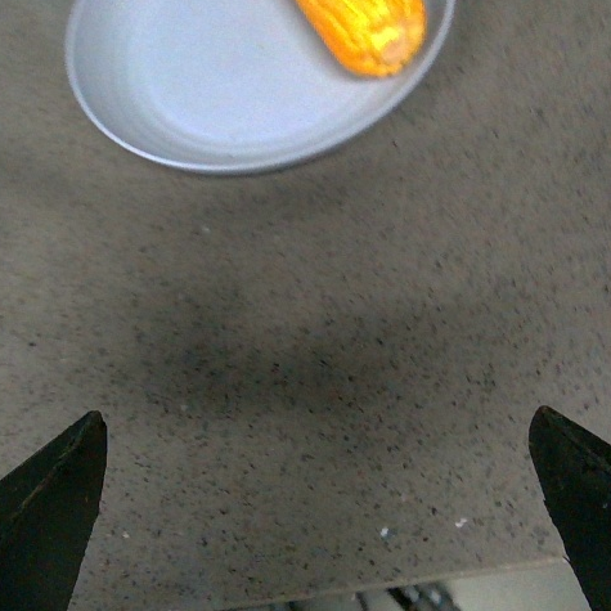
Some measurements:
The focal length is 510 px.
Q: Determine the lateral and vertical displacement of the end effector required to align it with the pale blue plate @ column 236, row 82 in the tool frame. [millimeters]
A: It's 31 millimeters left and 34 millimeters up in the gripper's frame.
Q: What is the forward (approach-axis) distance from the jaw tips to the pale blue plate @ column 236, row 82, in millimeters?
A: The pale blue plate @ column 236, row 82 is 250 millimeters ahead.
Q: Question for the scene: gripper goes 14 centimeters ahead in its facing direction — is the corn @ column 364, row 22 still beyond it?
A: Yep
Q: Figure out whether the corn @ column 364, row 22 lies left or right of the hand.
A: Right, as far as I can tell.
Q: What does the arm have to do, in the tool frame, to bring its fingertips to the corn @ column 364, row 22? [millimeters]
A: The fingertips will meet the corn @ column 364, row 22 after a gripper-frame move of 35 millimeters right, 66 millimeters up and 209 millimeters forward.
